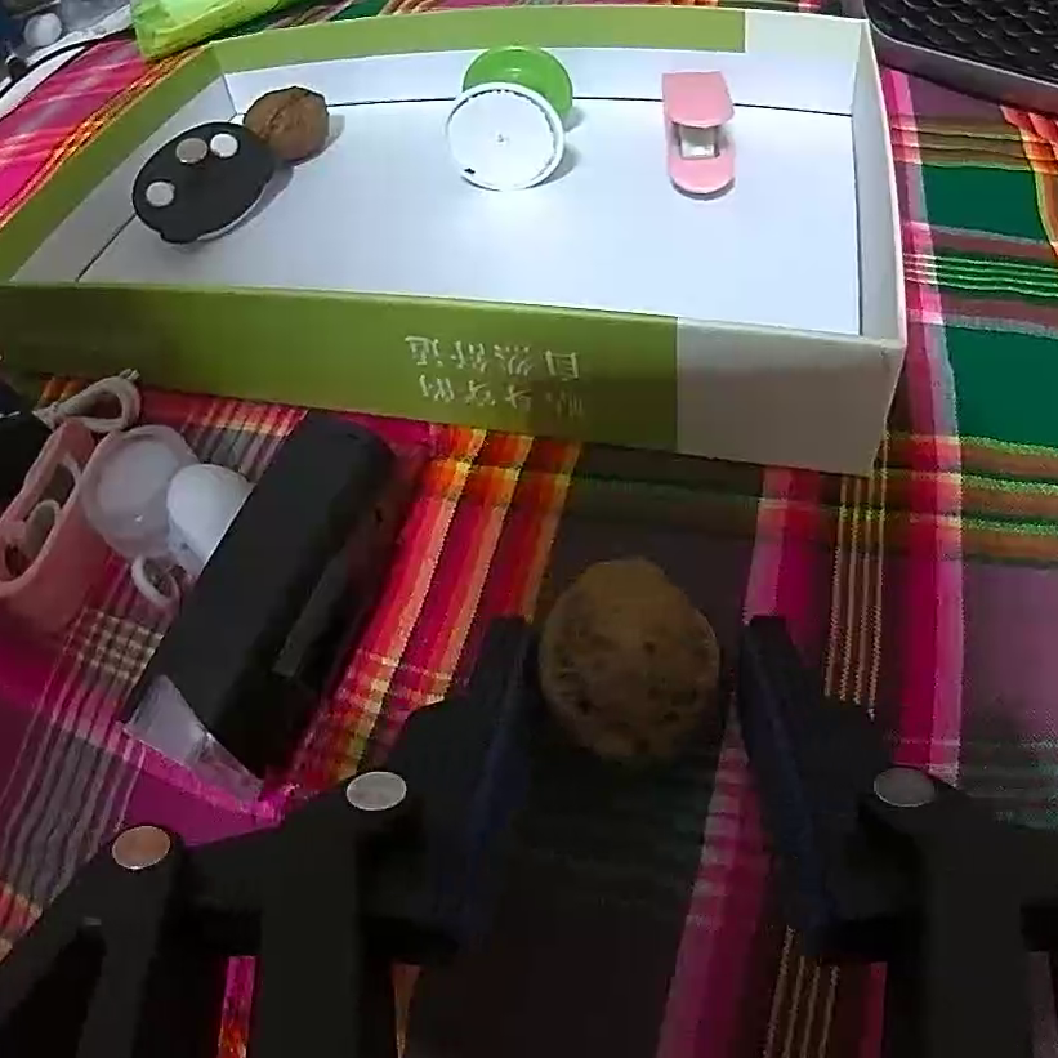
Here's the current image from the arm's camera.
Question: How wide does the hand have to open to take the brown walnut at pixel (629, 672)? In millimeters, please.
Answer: The brown walnut at pixel (629, 672): about 25 mm.

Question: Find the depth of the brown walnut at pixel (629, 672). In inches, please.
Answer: Estimated at 4.0 in.

